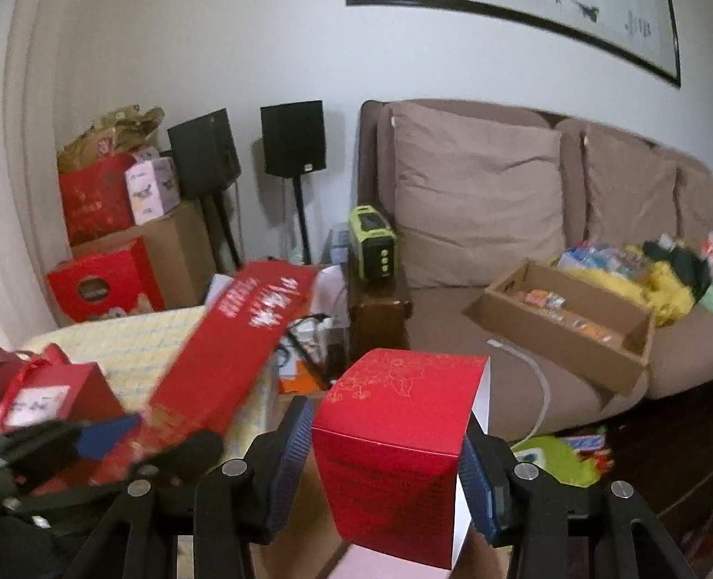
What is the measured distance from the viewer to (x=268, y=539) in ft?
0.206

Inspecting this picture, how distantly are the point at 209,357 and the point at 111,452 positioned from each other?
8.2 cm

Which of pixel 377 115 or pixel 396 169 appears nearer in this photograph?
pixel 396 169

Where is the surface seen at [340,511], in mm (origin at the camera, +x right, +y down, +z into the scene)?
(-8, 94, 121)

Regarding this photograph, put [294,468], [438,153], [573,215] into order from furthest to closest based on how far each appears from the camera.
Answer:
[573,215] > [438,153] > [294,468]

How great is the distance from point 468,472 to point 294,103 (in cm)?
99.6

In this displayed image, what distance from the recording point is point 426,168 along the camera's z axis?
2.778 feet

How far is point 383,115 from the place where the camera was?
929 millimetres

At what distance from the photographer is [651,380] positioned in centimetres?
55.7

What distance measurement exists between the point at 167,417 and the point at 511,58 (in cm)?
140.3

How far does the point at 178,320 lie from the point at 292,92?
88.8 centimetres

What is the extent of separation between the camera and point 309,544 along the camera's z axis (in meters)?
0.350

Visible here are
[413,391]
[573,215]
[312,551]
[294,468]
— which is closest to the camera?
[294,468]

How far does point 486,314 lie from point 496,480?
0.658 meters

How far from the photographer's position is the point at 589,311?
0.682 metres

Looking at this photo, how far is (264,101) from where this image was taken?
3.296 feet

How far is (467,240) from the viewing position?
841 millimetres

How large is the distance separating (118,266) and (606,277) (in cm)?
122.5

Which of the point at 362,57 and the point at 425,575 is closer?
the point at 425,575

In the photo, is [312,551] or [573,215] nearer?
[312,551]

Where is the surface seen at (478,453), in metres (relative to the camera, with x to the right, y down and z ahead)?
(0.035, 0.048, 0.085)

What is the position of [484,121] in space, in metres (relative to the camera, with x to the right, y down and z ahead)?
(0.368, -0.508, 0.863)

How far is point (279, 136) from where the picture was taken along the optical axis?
35.36 inches
